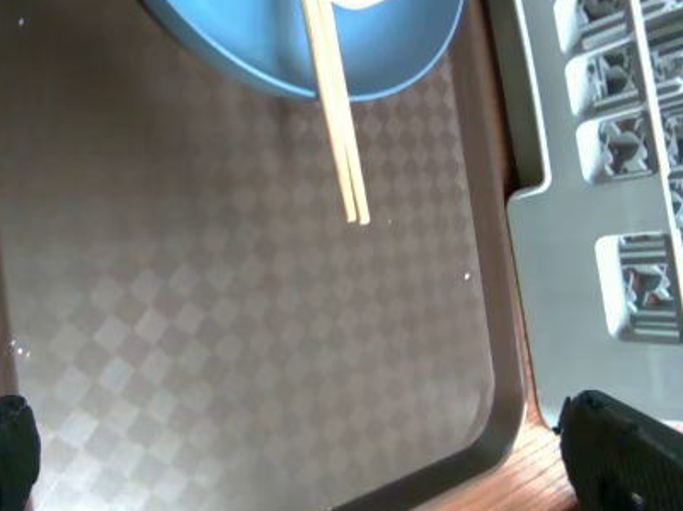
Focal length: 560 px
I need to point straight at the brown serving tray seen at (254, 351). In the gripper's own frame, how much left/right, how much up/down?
left: 2.0cm, down: 10.1cm
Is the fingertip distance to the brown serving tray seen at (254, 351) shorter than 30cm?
yep
